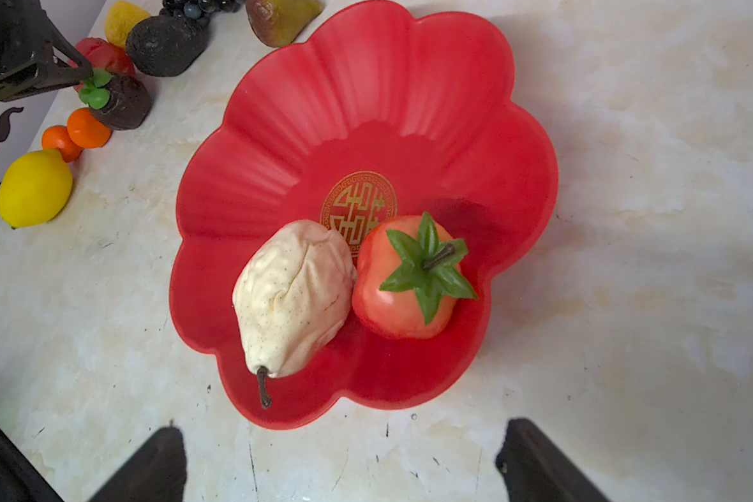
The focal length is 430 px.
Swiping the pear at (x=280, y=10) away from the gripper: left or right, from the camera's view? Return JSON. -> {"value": "left"}
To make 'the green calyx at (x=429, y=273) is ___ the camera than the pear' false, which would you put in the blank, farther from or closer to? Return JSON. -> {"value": "farther from"}
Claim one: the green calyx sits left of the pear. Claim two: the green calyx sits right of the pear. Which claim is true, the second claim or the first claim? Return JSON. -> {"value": "the second claim"}
